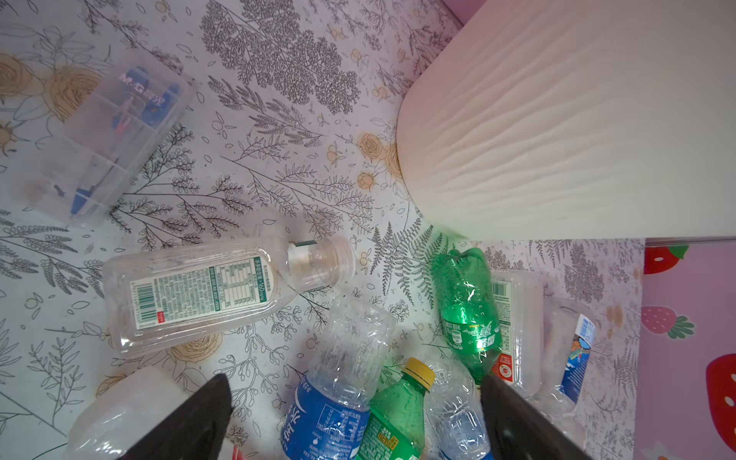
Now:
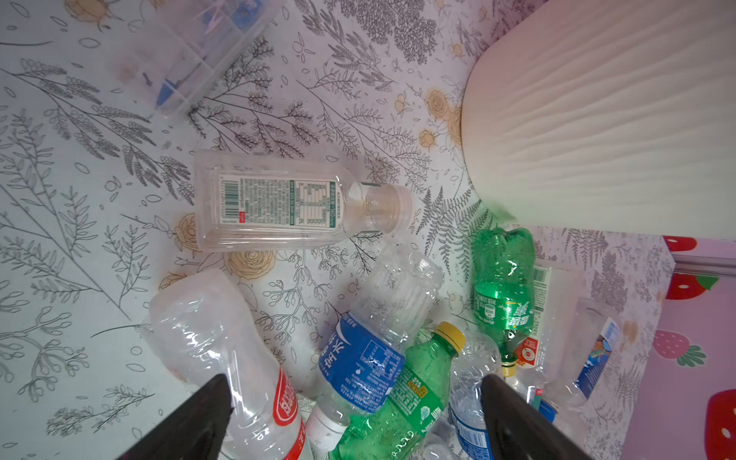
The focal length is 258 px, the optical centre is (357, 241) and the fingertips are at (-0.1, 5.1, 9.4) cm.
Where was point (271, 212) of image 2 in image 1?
[193, 304]
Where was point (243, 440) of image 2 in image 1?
out of view
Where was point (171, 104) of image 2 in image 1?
[86, 210]
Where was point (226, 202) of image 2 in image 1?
[141, 307]
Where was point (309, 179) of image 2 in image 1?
[230, 261]
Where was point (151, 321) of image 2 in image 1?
[72, 448]
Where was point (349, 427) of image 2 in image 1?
out of view
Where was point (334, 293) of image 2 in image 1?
[292, 354]
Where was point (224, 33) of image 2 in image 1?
[134, 133]
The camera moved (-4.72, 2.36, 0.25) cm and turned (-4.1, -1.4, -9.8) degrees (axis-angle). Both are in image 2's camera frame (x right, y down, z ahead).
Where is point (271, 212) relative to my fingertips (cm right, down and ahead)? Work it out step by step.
Match in image 1: (193, 304)
Lens distortion: small
Corrected for the turn = (193, 304) rotated by (4.1, 1.4, 9.8) degrees = (197, 257)
Shift in x = 197 - 271 = -74 px
Pixels from centre = 197 - 357 = -160 px
Depth = (focal length * move right - pixels from centre * move ahead) / shift = (258 * (-4.72) - (-160) * 0.25) / (-74) = (-1217.76 - (-40)) / (-74) = -1177.76 / (-74) = 15.9 cm
Right of the camera = (x - centre x) * depth / focal length = (271 - 357) * 15.9 / 258 = -5.3 cm
Down from the camera = (y - centre y) * depth / focal length = (212 - 241) * 15.9 / 258 = -1.8 cm
Offset = (right, down, depth) - fingertips = (-5.3, -1.8, 15.9) - (-0.1, 5.1, 9.4) = (-5.2, -6.9, 6.5) cm
Between the fingers? no
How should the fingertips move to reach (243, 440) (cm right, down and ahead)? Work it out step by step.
Match in image 1: out of view, so can't triangulate
Depth: about 16.6 cm
Right of the camera: about -7.4 cm
Down from the camera: about 11.9 cm
Offset = (right, down, depth) - fingertips = (-7.4, 11.9, 16.6) - (-0.1, 5.1, 9.4) = (-7.3, 6.8, 7.2) cm
Between the fingers? no
